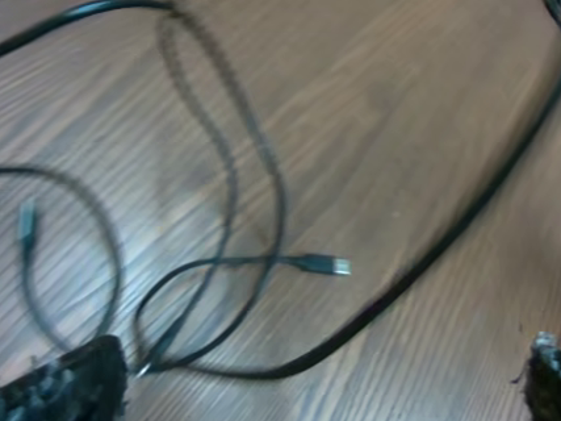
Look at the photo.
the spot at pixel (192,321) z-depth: 310 mm
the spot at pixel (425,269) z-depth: 371 mm
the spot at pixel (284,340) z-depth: 321 mm
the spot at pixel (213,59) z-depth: 386 mm
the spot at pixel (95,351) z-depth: 89 mm
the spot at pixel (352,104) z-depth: 411 mm
